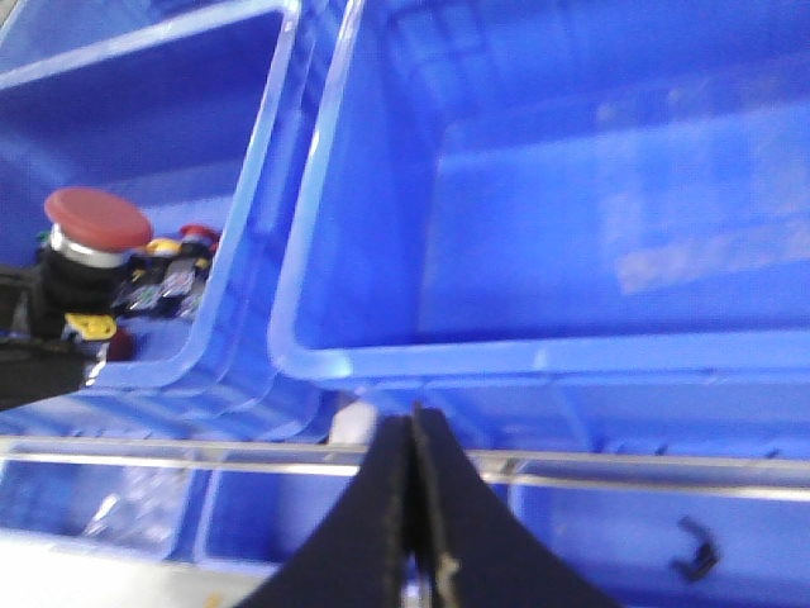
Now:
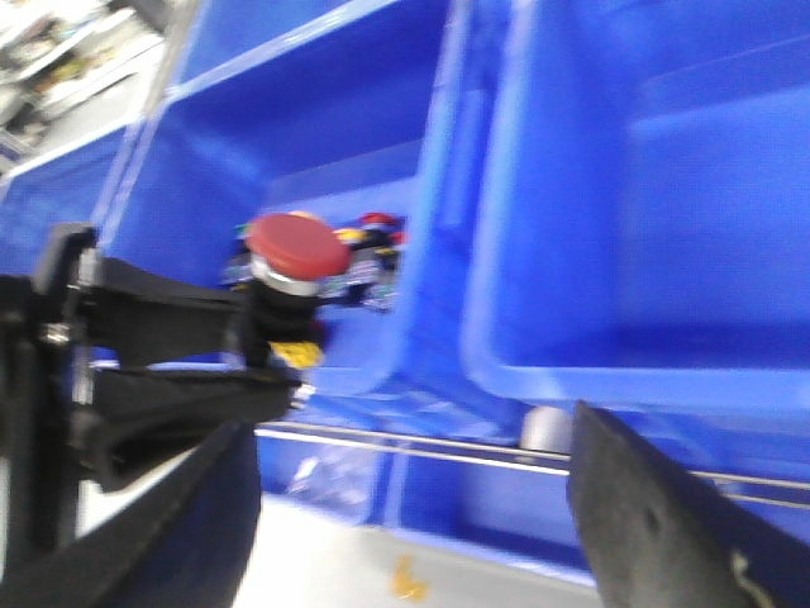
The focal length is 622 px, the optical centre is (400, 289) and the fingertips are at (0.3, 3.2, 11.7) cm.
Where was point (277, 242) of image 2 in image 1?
[76, 211]
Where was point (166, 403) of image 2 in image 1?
out of view
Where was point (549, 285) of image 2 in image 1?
[355, 289]
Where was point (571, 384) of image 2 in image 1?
[362, 362]
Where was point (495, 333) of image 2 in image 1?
[300, 323]
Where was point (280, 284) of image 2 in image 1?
[77, 255]
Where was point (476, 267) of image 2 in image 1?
[285, 262]
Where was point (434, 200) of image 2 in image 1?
[250, 204]
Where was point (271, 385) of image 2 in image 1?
[62, 356]
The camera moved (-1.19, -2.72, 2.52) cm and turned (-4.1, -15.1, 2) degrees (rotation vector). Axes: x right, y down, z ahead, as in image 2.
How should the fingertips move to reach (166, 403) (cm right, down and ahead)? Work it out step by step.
In image 1: out of view, so can't triangulate
Depth ≈ 22.7 cm
Right of the camera = (x - centre x) × depth / focal length = (166 - 400) × 22.7 / 622 = -8.5 cm
Down from the camera = (y - centre y) × depth / focal length = (403 - 289) × 22.7 / 622 = 4.2 cm
From the fingertips = (right, down, depth) - fingertips = (-8.5, 4.2, 22.7) - (0.3, 3.2, 11.7) = (-8.8, 1.0, 11.0) cm
Would closing now pinch that exact spot? no
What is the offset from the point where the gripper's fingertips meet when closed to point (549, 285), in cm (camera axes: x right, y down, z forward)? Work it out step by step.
In image 1: (355, 289)
Lens distortion: small
Without the rotation = (355, 289) rotated by (4.1, 15.1, -2) degrees = (520, 242)
Parallax in y = 242 - 285 = -43 px
Pixels from centre = 242 - 289 = -47 px
Depth = (focal length × move down - pixels from centre × move ahead) / parallax = (622 × (-2.72) - (-47) × 2.52) / (-43) = (-1691.84 - (-118.44)) / (-43) = -1573.4 / (-43) = 36.6 cm
Right of the camera = (x - centre x) × depth / focal length = (549 - 400) × 36.6 / 622 = 8.8 cm
Down from the camera = (y - centre y) × depth / focal length = (285 - 289) × 36.6 / 622 = -0.2 cm
From the fingertips = (right, down, depth) - fingertips = (8.8, -0.2, 36.6) - (0.3, 3.2, 11.7) = (8.5, -3.4, 24.9) cm
Would closing now pinch that exact spot? no
